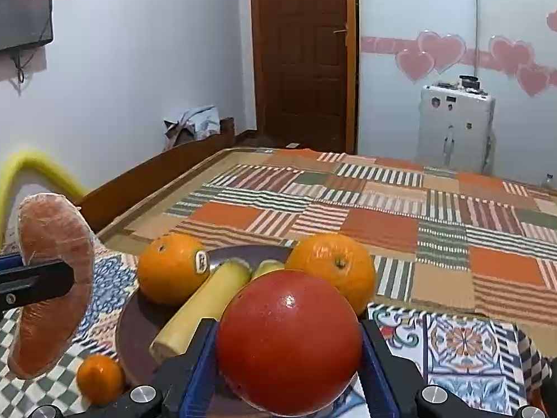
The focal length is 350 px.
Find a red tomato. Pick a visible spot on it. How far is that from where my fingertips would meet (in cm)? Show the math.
Where the fingertips would meet: at (288, 340), depth ≈ 12.9 cm
Red tomato: at (290, 337), depth ≈ 9.2 cm
Ahead = object depth - fingertip depth = 9.2 - 12.9 = -3.7 cm
Right of the fingertips ≈ 0.0 cm
Down from the fingertips ≈ -1.1 cm
Straight-line distance = √(ahead² + right² + down²) = √((-3.7)² + 0.0² + (-1.1)²) = 3.9 cm
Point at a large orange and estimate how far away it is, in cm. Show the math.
Location: (337, 259)
Edge pixels: (301, 241), (374, 289)
Span in pixels = √((374 - 301)² + (289 - 241)²) = 87 px
Actual span ≈ 6.2 cm
Depth = focal length × actual span / span in pixels = 350 × 6.2 / 87 = 24.9 cm
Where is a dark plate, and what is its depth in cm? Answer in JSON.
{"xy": [142, 319], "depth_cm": 26.0}
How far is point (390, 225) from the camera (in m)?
0.80
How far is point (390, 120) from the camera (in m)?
1.90
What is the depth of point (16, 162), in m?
1.00
